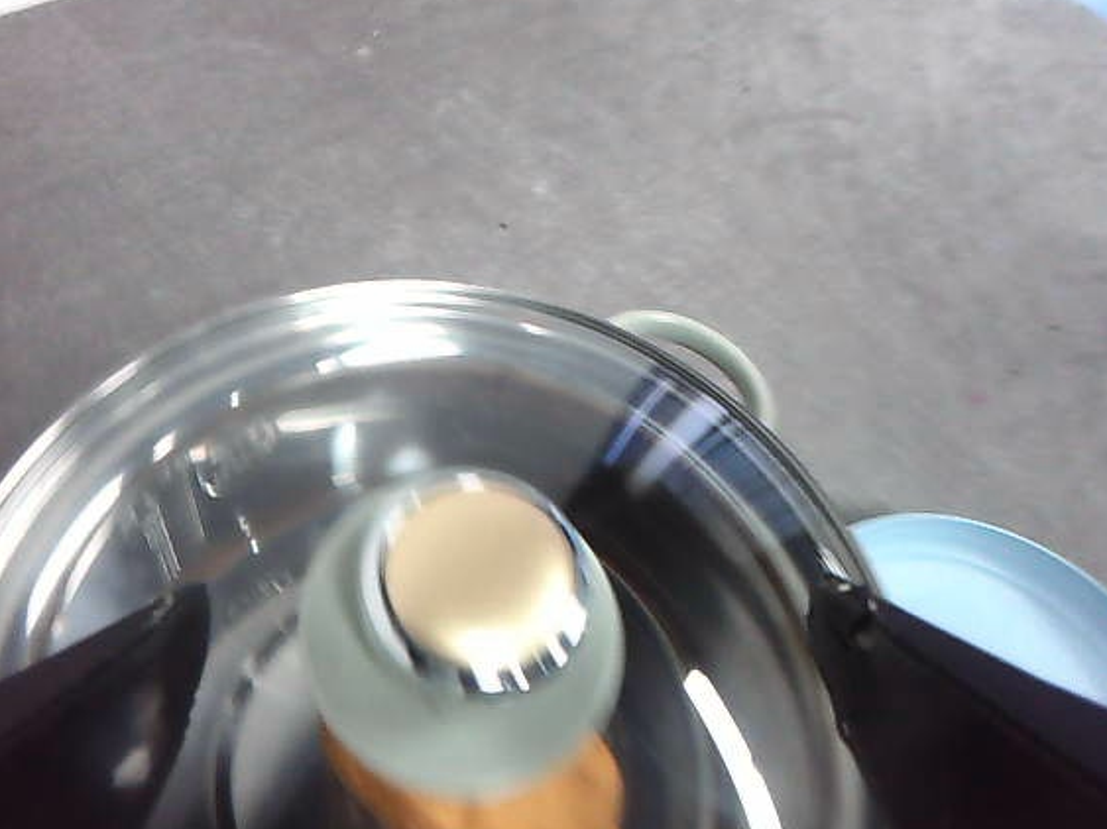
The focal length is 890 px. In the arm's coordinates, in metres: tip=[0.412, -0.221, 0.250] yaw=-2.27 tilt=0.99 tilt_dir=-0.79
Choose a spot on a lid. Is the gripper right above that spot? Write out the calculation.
Lid: at (510, 564)
Spot straight below the gripper: (475, 738)
Gap right in the image ≈ 0.004 m
Gap up in the image ≈ 0.027 m
Image right, in the arm's axes = (cos(yaw), sin(yaw)) = (cos(-2.27), sin(-2.27)) = (-0.644, -0.765)
Image up, in the arm's axes = (-sin(yaw), cos(yaw)) = (0.765, -0.644)
Move = gap right * image right + gap up * image up = 0.004 * (-0.644, -0.765) + 0.027 * (0.765, -0.644) = (0.018, -0.020) m
Goal = tip + move = (0.412, -0.221) + (0.018, -0.020) = (0.430, -0.241) m
Distance to move = sqrt(0.018^2 + (-0.020)^2) = 0.027 m
Lined up (within 0.02 m)? 0.027 >= 0.02, so no
